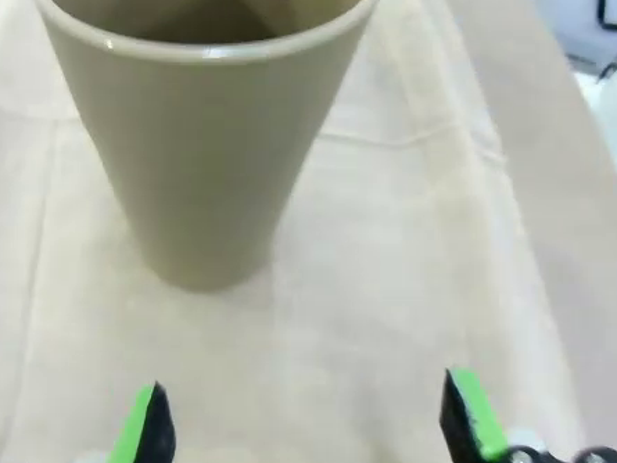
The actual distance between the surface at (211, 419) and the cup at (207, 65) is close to sixteen centimetres.
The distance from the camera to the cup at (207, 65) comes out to nine centimetres.
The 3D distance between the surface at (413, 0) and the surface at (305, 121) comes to twenty-seven centimetres.
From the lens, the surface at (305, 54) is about ten centimetres away.
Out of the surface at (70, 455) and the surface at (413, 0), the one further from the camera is the surface at (413, 0).
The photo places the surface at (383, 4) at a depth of thirty-five centimetres.
